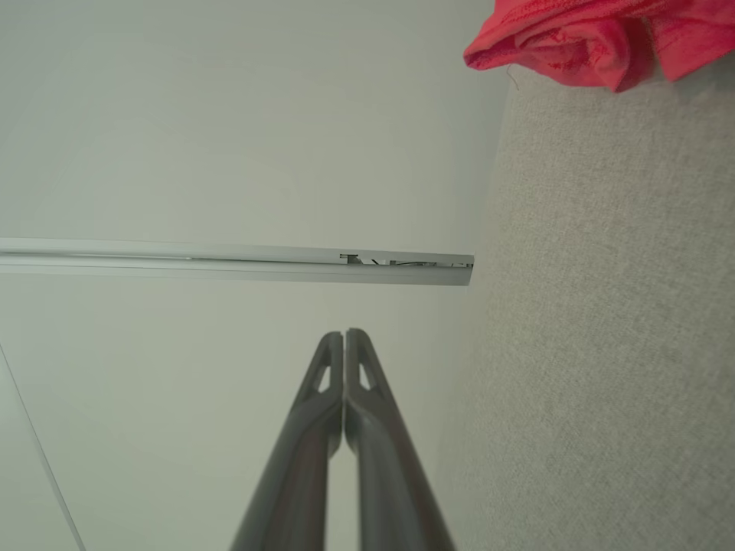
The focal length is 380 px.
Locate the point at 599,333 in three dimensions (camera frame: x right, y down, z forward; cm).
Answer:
(11.9, 3.0, 20.1)

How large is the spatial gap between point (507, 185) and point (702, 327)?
8.81 inches

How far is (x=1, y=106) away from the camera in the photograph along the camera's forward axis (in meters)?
0.61

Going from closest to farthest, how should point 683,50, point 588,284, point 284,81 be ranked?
1. point 683,50
2. point 588,284
3. point 284,81

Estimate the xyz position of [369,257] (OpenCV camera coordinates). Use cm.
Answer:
(0.1, -3.5, 75.8)

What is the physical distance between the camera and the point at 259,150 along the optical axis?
672 millimetres

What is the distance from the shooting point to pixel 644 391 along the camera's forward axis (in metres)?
0.17

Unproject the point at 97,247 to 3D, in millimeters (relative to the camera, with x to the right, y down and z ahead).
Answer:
(-530, -56, 704)

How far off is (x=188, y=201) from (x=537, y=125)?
60.5cm

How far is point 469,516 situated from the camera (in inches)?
13.74

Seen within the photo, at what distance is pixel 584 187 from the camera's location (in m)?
0.23

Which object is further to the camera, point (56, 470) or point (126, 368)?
point (56, 470)

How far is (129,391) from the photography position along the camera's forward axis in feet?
2.71

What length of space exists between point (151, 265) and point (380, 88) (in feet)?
1.77

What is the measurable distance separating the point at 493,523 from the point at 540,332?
0.17 m

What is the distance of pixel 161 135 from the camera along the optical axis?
2.129 feet

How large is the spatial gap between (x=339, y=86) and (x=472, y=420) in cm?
55.4

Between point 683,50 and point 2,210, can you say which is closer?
point 683,50

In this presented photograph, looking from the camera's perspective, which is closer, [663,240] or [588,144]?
[663,240]

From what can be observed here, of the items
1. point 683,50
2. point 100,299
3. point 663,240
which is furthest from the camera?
point 100,299

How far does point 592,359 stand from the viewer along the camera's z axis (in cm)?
20.5

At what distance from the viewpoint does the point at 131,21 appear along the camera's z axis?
23.17 inches

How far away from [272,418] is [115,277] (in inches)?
18.34
